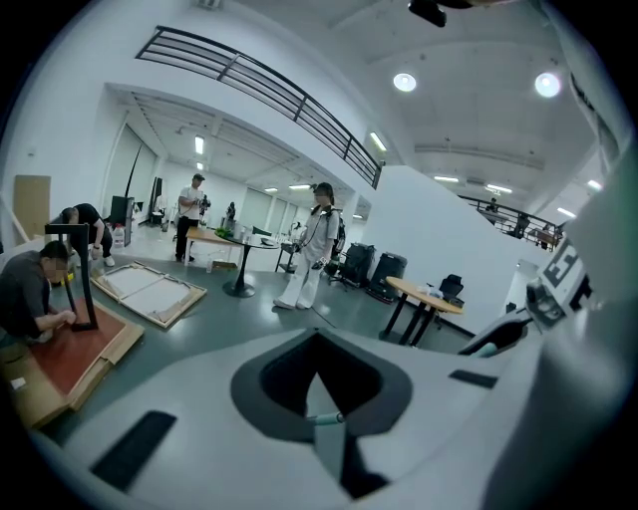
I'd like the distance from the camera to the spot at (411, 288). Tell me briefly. The spot at (411, 288) sits 155.9 centimeters from the camera.
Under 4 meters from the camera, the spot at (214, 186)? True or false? false
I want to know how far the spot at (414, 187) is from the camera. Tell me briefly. The distance from the camera to the spot at (414, 187) is 359.2 centimeters.
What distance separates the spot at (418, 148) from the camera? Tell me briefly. Looking through the camera, the spot at (418, 148) is about 526.5 centimeters away.
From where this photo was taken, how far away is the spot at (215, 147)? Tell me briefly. The spot at (215, 147) sits 280.9 centimeters from the camera.
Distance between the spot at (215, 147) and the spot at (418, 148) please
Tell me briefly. The straight-line distance between the spot at (215, 147) and the spot at (418, 148) is 778.5 centimeters.
